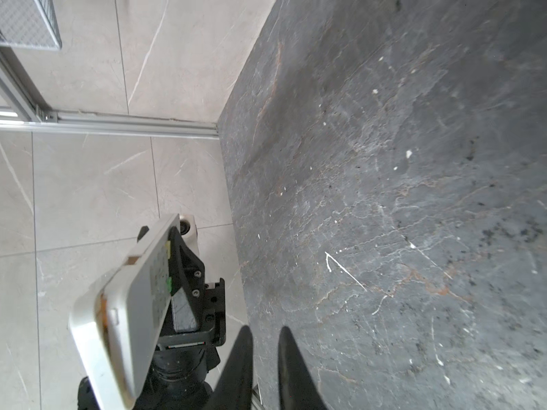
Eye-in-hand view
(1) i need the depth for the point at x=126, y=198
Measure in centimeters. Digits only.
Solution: 58.5
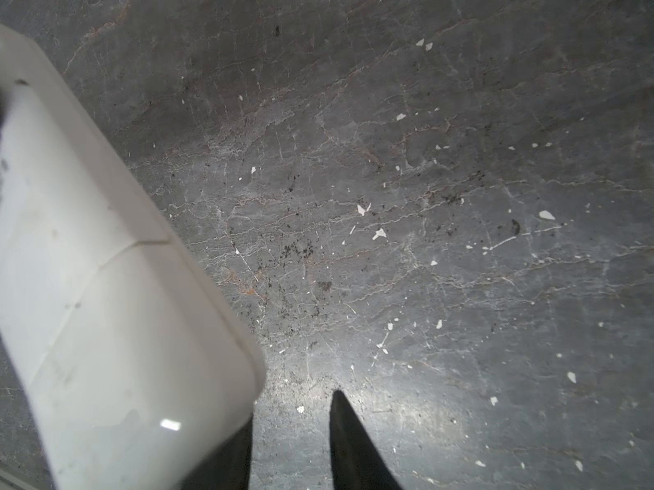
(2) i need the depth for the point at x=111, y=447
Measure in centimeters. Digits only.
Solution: 4.8
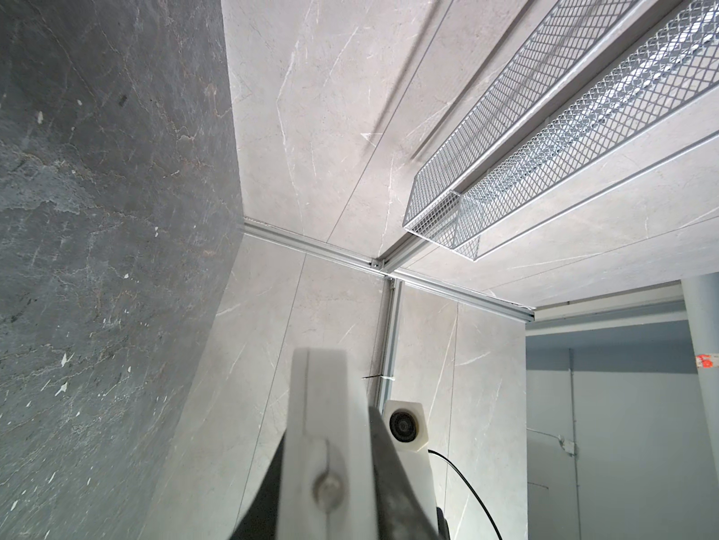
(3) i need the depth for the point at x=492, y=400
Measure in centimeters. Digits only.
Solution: 95.4
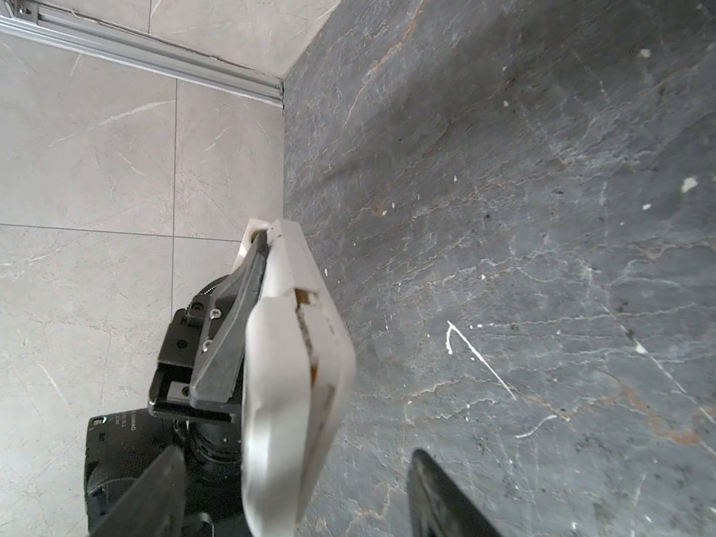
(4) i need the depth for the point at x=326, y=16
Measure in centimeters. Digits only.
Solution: 48.8
